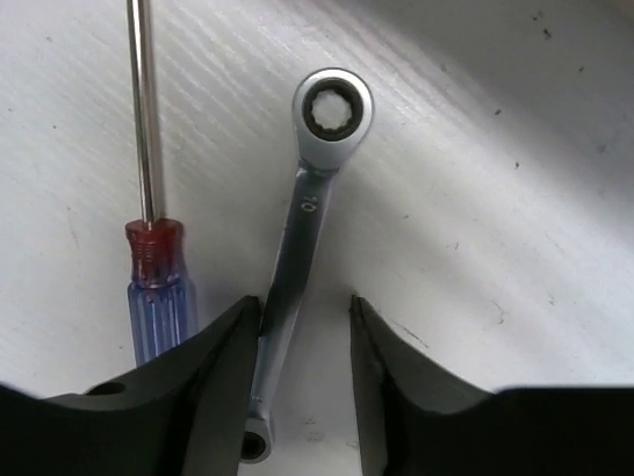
the surface at x=628, y=254 further than 6.4 centimeters from cam
Write 1 for yes and 0 for no.

1

Distance of the surface at x=23, y=280 relative to the blue-red screwdriver at x=159, y=293? No need to be exact. Use a full sentence.

The distance from the blue-red screwdriver at x=159, y=293 to the surface at x=23, y=280 is 5 centimeters.

Q: distance between the surface at x=204, y=352 and the surface at x=459, y=278? No need to be exact. Reply in plain English.

Straight-line distance, the surface at x=204, y=352 to the surface at x=459, y=278: 9 centimeters.

i need the depth for the blue-red screwdriver at x=159, y=293
No need to be exact. Use a full sentence.

The camera sees the blue-red screwdriver at x=159, y=293 at a depth of 14 centimeters.

Guess how far the surface at x=204, y=352 is from the lens. No need to be exact. Use a full sentence.

The camera is separated from the surface at x=204, y=352 by 9 centimeters.

Depth estimate for the surface at x=459, y=278, please. No need to be exact. Use a full sentence.

In this image, the depth of the surface at x=459, y=278 is roughly 14 centimeters.

does the surface at x=604, y=34 sit further than 9 centimeters away from the lens
Write 1 for yes and 0 for no.

1

Can you measure the surface at x=604, y=34 to the surface at x=71, y=109? No need to be exact. Use a full sentence.

The surface at x=71, y=109 lies at a distance from the surface at x=604, y=34 of about 15 centimeters.

